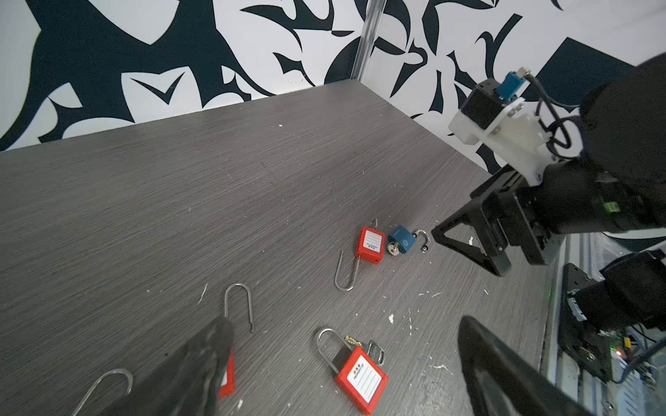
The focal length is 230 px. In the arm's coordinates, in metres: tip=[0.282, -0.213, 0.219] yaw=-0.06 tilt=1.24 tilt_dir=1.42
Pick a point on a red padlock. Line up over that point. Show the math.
Red padlock: at (361, 380)
Going straight down, the gripper lands at: (291, 398)
Offset right in the picture: about 0.071 m
Offset up in the picture: about 0.013 m
Picture right, in the arm's axes = (cos(yaw), sin(yaw)) = (cos(-0.06), sin(-0.06)) = (0.998, -0.060)
Picture up, in the arm's axes = (-sin(yaw), cos(yaw)) = (0.060, 0.998)
Move = offset right * picture right + offset up * picture up = 0.071 * (0.998, -0.060) + 0.013 * (0.060, 0.998) = (0.072, 0.009) m
Goal = tip + move = (0.282, -0.213) + (0.072, 0.009) = (0.354, -0.204) m
Distance to move = sqrt(0.072^2 + 0.009^2) = 0.073 m
Lined up before moving (within 0.02 m)? 0.073 >= 0.02, so no
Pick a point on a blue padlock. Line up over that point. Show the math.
Blue padlock: at (401, 239)
Going straight down, the gripper lands at: (291, 398)
Offset right in the picture: about 0.156 m
Offset up in the picture: about 0.199 m
Picture right, in the arm's axes = (cos(yaw), sin(yaw)) = (cos(-0.06), sin(-0.06)) = (0.998, -0.060)
Picture up, in the arm's axes = (-sin(yaw), cos(yaw)) = (0.060, 0.998)
Move = offset right * picture right + offset up * picture up = 0.156 * (0.998, -0.060) + 0.199 * (0.060, 0.998) = (0.168, 0.189) m
Goal = tip + move = (0.282, -0.213) + (0.168, 0.189) = (0.450, -0.024) m
Distance to move = sqrt(0.168^2 + 0.189^2) = 0.253 m
Lined up before moving (within 0.02 m)? 0.253 >= 0.02, so no
